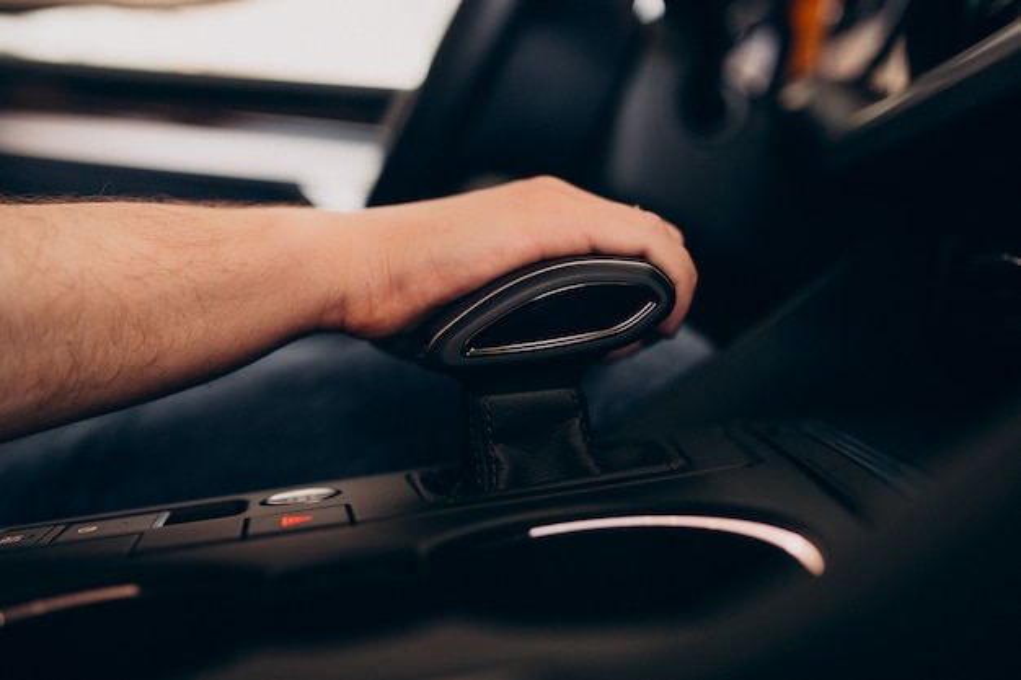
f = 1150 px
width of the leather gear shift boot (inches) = 2
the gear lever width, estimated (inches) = 4
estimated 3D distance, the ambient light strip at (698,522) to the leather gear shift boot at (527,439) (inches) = 3
